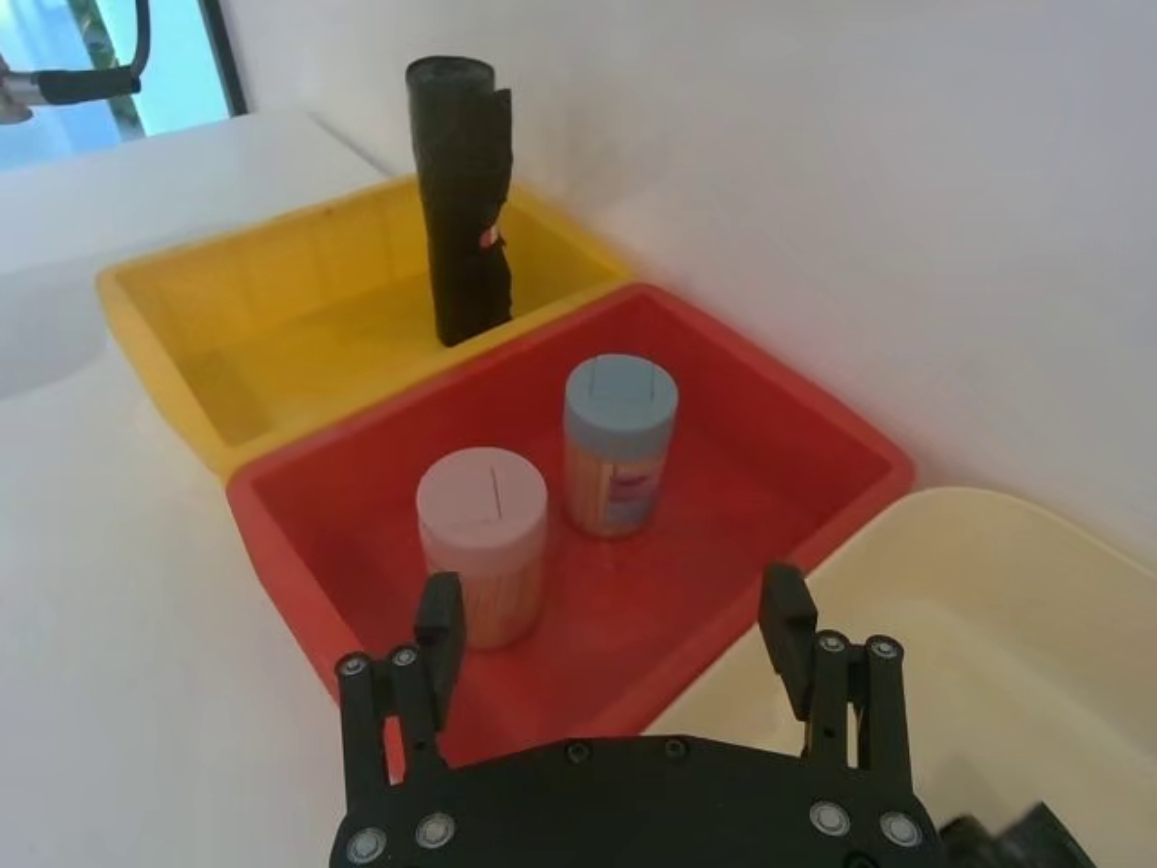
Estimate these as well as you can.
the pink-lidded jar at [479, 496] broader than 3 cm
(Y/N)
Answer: Y
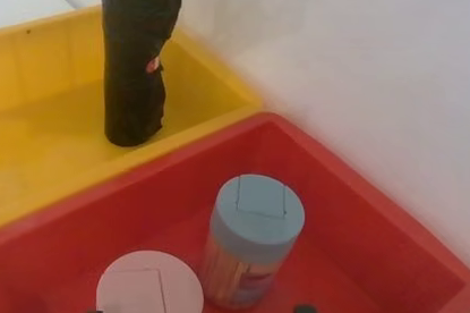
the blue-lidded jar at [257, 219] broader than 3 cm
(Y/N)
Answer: Y
